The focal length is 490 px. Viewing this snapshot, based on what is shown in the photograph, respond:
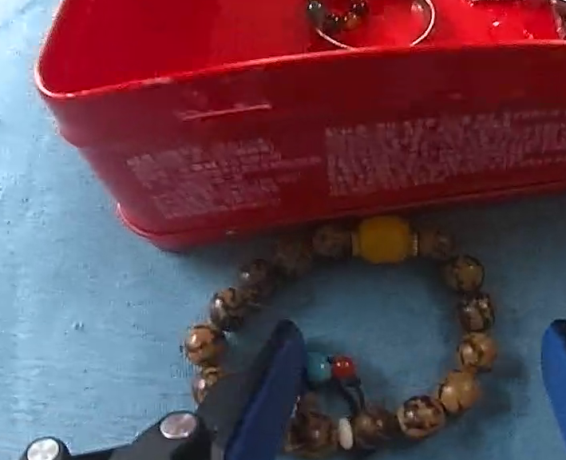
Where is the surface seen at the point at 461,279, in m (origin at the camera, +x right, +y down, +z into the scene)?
(0.047, 0.013, 0.124)

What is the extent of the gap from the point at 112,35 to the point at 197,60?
2.02 inches

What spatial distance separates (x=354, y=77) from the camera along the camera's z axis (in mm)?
87

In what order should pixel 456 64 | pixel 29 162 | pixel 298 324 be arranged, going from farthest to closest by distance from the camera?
1. pixel 29 162
2. pixel 298 324
3. pixel 456 64

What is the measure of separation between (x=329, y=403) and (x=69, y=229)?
0.322 feet

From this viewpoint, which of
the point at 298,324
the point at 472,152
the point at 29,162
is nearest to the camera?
the point at 472,152

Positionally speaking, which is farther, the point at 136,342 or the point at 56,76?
the point at 136,342

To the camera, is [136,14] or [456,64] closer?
[456,64]

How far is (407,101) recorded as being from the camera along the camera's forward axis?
0.305ft

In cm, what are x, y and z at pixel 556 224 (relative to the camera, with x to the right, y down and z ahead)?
(8.3, -0.1, 13.4)

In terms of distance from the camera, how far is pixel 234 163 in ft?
0.36

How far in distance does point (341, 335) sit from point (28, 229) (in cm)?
11.1

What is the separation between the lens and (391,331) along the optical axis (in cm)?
12.8

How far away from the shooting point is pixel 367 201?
5.02 inches

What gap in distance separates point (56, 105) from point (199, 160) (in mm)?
34

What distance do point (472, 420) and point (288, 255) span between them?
6.6 centimetres

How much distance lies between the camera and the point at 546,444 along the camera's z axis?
109 millimetres

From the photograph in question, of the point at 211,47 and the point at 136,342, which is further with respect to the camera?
the point at 211,47

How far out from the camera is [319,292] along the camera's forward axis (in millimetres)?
135

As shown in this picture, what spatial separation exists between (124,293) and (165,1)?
0.12 m

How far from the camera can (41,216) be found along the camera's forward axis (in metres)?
0.16

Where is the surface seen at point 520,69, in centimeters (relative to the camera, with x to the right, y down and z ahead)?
(4.6, -3.2, 8.5)

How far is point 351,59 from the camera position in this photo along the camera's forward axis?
0.08 metres
